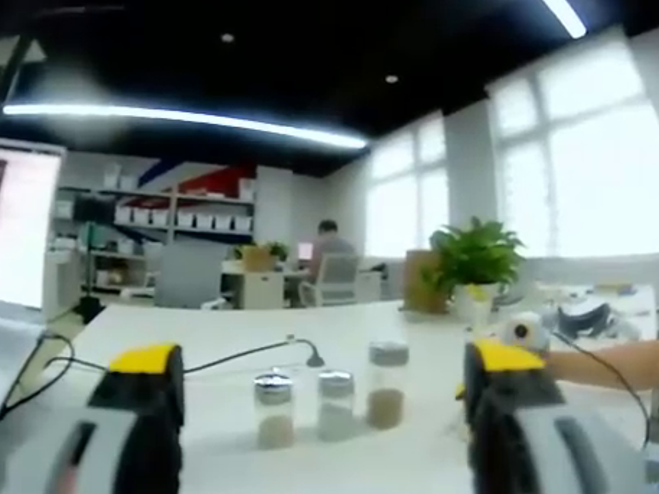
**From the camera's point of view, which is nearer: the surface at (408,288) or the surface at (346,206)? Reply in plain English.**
It looks like the surface at (408,288) is nearer.

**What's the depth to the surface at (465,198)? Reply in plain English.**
Maybe 9 ft.

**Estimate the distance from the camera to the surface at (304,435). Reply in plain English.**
The camera is 1 ft from the surface at (304,435).

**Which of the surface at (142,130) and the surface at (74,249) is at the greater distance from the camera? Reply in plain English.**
The surface at (142,130), it's more distant.

